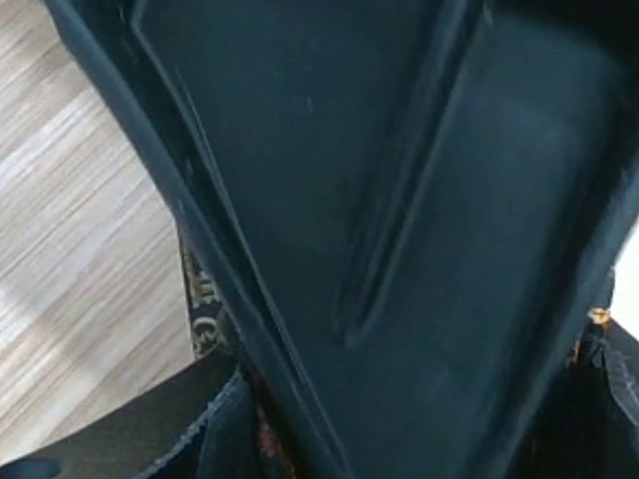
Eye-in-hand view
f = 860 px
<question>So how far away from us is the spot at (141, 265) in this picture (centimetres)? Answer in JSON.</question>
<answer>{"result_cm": 17.7}</answer>
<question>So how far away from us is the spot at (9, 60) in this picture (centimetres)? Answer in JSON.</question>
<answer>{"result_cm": 18.6}</answer>
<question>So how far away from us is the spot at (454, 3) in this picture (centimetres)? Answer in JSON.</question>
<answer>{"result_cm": 7.9}</answer>
